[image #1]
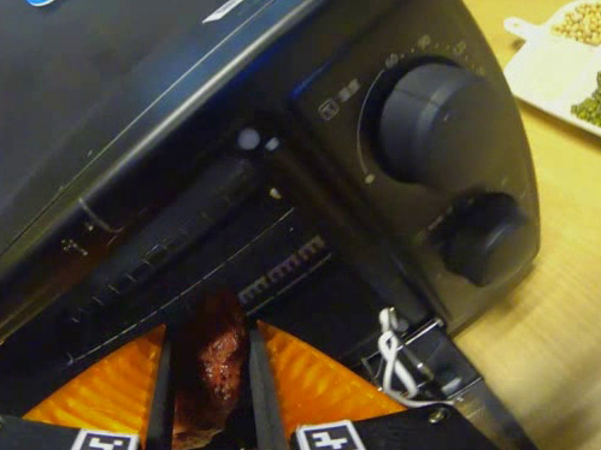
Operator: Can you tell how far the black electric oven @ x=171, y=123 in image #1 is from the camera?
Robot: approx. 0.080 metres
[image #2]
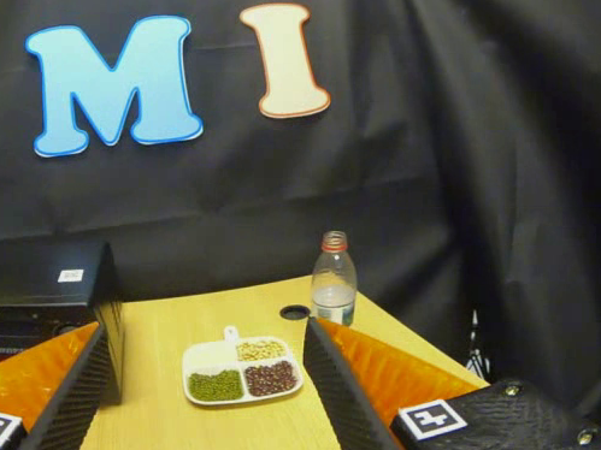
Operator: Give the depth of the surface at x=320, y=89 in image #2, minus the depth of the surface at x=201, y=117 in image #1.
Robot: 0.689 metres
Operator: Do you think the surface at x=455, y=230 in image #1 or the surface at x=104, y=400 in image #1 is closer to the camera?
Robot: the surface at x=104, y=400 in image #1
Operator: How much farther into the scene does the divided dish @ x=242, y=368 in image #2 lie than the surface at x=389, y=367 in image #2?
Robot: approx. 0.362 metres
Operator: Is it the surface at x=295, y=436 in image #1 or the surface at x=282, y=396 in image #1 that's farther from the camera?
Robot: the surface at x=282, y=396 in image #1
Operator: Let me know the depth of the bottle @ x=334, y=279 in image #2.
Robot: approx. 0.461 metres
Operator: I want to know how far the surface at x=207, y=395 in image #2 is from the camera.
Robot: approx. 0.427 metres
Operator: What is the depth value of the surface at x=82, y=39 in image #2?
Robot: approx. 0.564 metres
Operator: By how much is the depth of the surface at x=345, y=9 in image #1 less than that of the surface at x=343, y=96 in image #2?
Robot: 0.717 metres
